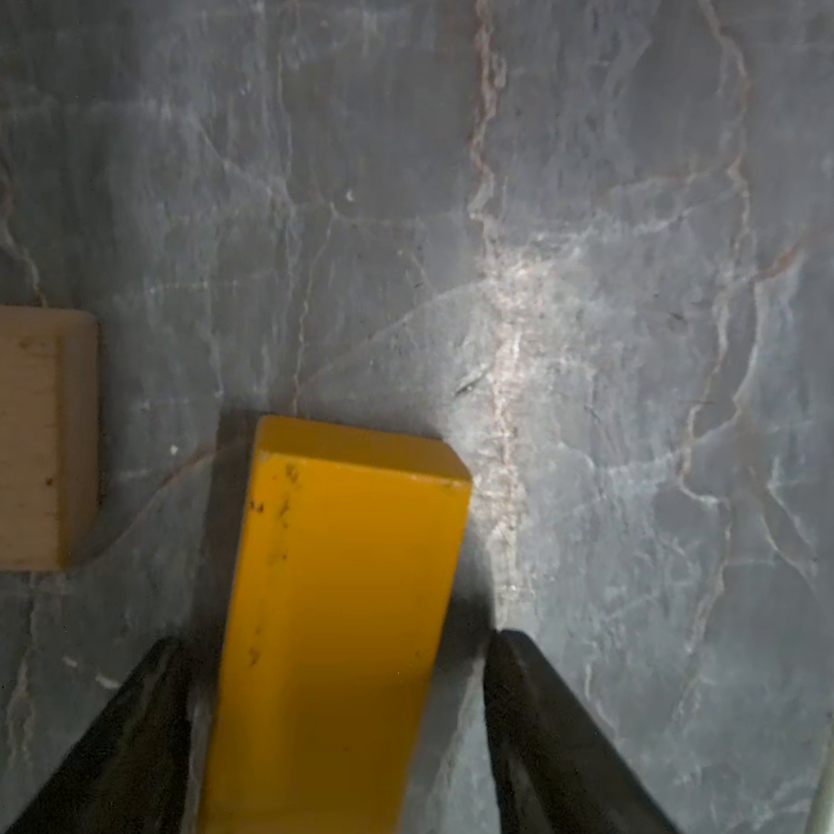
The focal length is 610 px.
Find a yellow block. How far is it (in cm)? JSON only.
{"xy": [356, 501], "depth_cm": 7.8}
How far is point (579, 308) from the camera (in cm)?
9.2
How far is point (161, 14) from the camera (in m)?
0.081
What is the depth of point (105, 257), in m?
0.086
